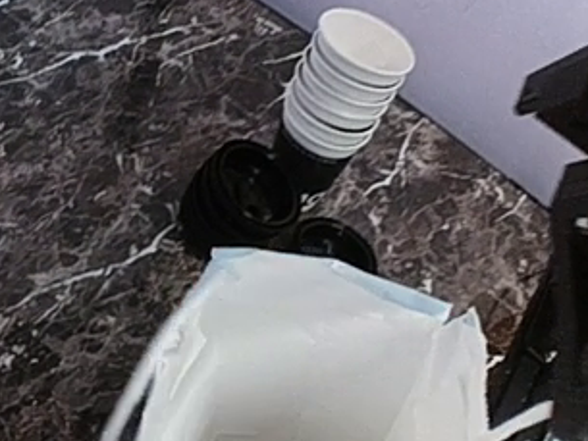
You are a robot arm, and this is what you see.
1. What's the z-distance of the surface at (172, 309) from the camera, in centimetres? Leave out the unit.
55.2
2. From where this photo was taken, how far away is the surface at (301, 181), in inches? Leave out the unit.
25.1
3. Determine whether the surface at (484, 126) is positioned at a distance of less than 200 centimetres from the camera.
Yes.
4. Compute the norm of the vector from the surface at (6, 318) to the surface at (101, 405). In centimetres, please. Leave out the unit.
10.4
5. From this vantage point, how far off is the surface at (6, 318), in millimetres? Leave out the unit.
488
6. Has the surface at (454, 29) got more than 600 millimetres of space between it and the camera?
Yes.
